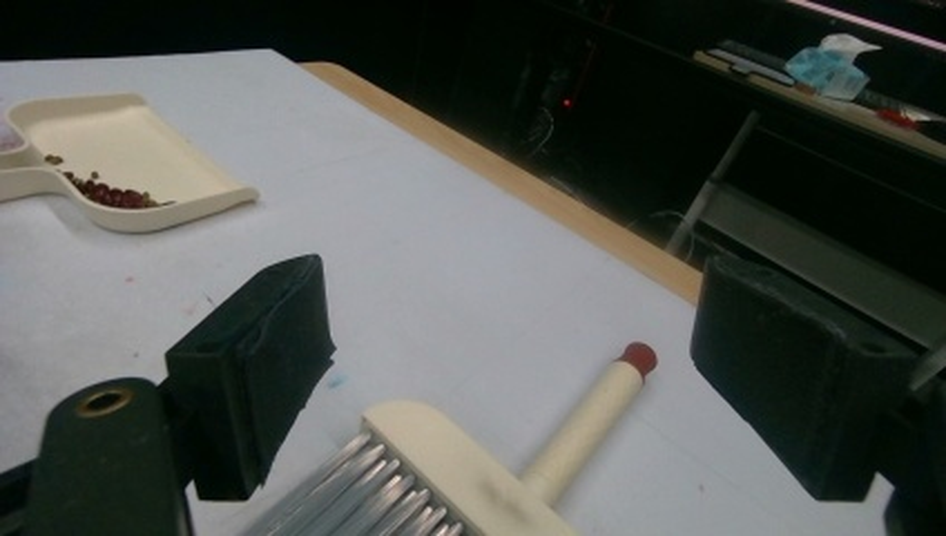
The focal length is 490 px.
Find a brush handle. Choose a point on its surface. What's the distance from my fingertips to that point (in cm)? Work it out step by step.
Where the fingertips would meet: pixel (510, 296), depth ≈ 11.2 cm
Brush handle: pixel (554, 470), depth ≈ 23.4 cm
Forward = object depth - fingertip depth = 23.4 - 11.2 = 12.2 cm
Right of the fingertips ≈ 3.1 cm
Down from the fingertips ≈ 9.1 cm
Total distance = √(forward² + right² + down²) = √(12.2² + 3.1² + 9.1²) = 15.5 cm
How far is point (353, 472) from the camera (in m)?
0.208
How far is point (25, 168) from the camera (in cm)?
30.7
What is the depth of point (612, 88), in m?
1.838
